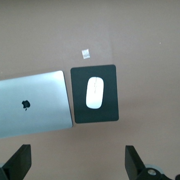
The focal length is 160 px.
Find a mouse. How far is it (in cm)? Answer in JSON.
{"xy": [95, 92], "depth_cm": 57.6}
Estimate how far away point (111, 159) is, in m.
0.605
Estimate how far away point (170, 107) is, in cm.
58.3
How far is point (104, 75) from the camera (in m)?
0.574
